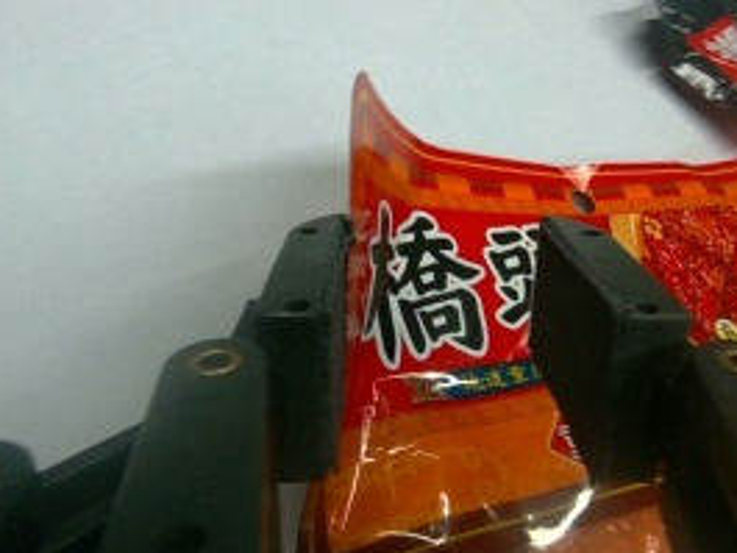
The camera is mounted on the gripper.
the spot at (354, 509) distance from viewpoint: 3.9in
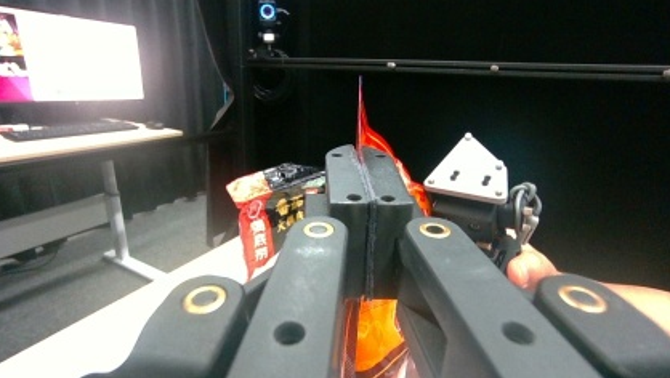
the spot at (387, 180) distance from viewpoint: 4.1in
